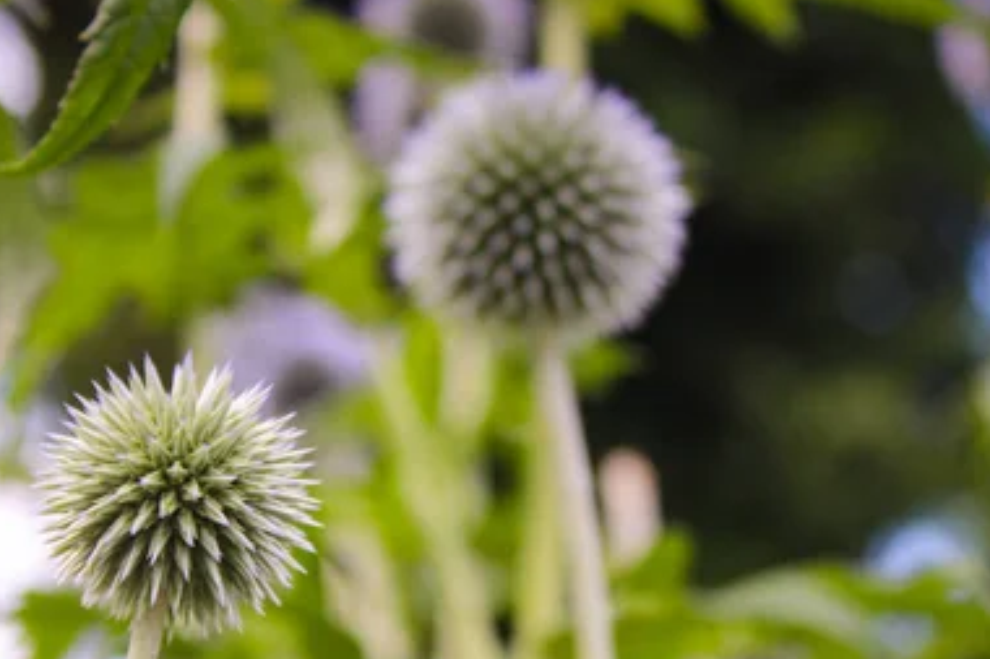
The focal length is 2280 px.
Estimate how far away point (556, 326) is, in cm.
38.0
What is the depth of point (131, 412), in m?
0.264
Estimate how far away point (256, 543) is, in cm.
26.6
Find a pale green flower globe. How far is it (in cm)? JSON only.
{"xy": [537, 209], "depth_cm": 38.4}
